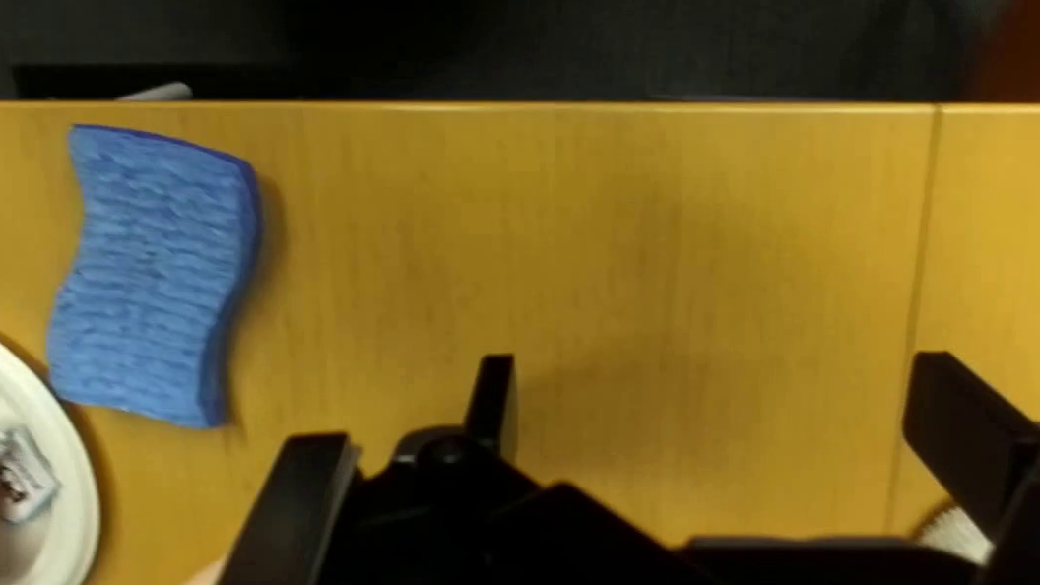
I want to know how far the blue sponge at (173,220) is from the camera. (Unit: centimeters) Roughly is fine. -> 28 cm
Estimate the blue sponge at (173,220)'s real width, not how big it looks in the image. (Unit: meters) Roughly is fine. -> 0.07 m
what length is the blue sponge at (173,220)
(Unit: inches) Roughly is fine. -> 4 in
